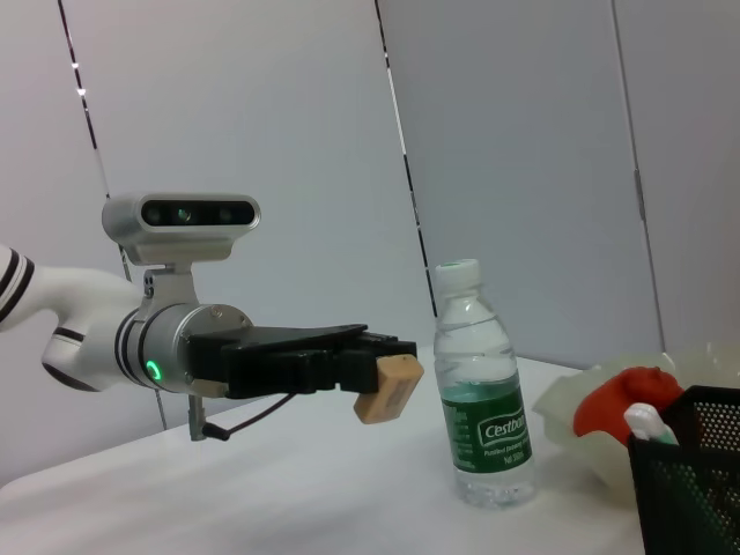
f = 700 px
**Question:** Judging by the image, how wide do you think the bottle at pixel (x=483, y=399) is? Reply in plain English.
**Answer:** I'd estimate 5.9 cm.

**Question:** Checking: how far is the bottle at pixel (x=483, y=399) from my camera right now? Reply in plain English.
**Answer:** Close to 49.5 cm.

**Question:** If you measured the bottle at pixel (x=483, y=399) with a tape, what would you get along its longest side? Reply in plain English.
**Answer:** It comes to about 18.0 cm.

